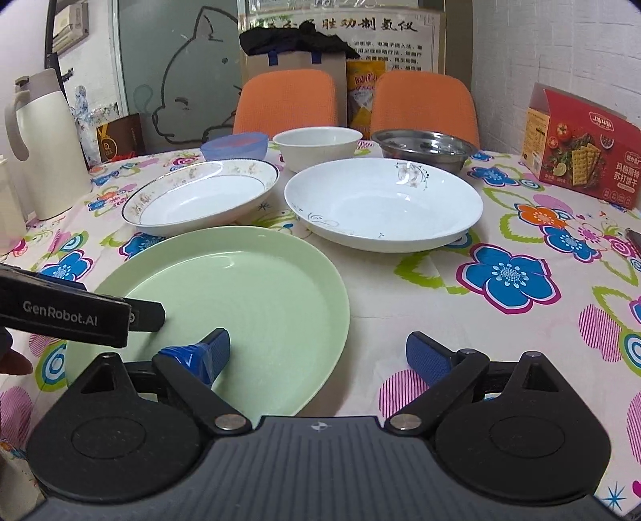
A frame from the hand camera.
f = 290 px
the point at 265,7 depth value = 39.8 inches
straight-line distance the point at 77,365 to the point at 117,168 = 22.5 inches
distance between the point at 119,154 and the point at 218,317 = 67.6 inches
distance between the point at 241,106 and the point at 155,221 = 30.9 inches
